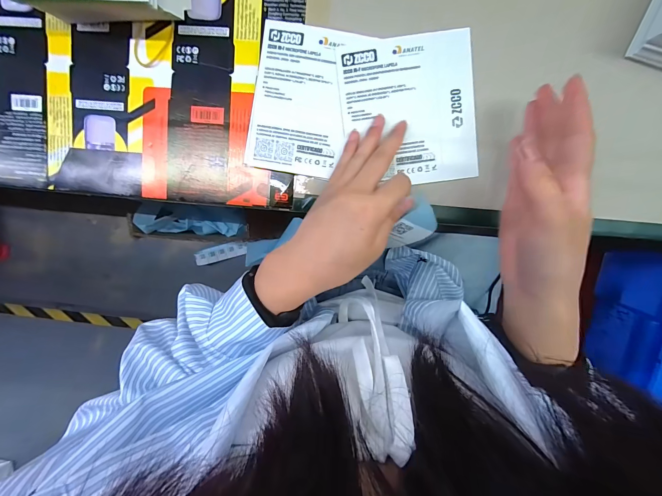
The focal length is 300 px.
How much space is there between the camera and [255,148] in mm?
259

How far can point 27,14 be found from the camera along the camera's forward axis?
27.2 centimetres

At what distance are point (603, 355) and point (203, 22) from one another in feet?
2.386

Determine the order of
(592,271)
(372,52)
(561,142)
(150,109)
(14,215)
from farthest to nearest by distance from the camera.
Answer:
(14,215) > (592,271) > (150,109) > (372,52) > (561,142)

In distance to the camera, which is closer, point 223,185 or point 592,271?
point 223,185

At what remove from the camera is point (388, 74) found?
9.69 inches

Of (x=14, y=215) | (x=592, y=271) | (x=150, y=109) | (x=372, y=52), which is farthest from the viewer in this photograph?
(x=14, y=215)

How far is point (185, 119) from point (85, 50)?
4.36 inches

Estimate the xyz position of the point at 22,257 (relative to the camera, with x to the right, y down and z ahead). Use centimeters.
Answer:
(-121.4, 3.6, 116.1)

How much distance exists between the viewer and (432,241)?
0.406 m

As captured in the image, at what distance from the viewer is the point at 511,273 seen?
0.214 metres

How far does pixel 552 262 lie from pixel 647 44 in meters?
0.198

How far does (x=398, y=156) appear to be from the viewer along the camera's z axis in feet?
0.837

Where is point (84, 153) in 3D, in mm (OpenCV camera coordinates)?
(-235, -91, 282)

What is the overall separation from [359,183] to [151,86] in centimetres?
21.6

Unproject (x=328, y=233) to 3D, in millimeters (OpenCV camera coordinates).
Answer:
(-2, -10, 209)

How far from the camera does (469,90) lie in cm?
24.7

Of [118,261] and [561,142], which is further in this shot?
[118,261]

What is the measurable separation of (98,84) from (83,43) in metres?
0.039

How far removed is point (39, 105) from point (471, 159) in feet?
1.326

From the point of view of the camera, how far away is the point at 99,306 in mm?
1145

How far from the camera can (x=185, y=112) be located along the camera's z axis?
270mm

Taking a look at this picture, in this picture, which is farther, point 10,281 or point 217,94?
point 10,281
